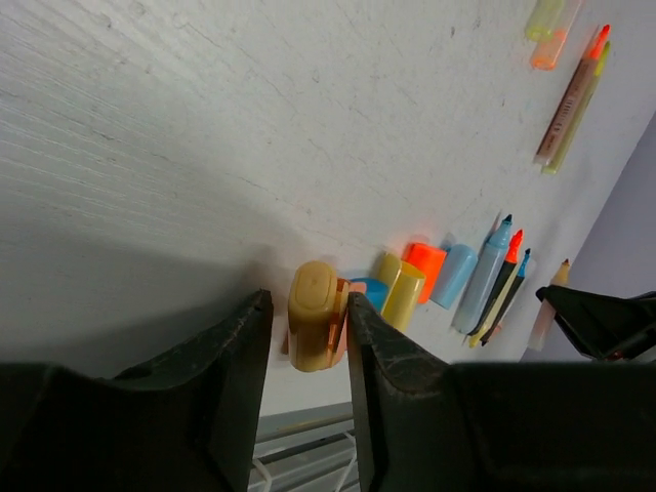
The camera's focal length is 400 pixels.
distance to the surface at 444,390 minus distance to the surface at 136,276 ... -8 cm.
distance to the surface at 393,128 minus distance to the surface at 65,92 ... 8 cm.
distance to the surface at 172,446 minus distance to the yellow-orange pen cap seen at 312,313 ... -9 cm.
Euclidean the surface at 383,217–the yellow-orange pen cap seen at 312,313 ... 7 cm.
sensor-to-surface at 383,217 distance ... 19 cm.
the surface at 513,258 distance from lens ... 33 cm.
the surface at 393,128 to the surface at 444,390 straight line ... 15 cm.
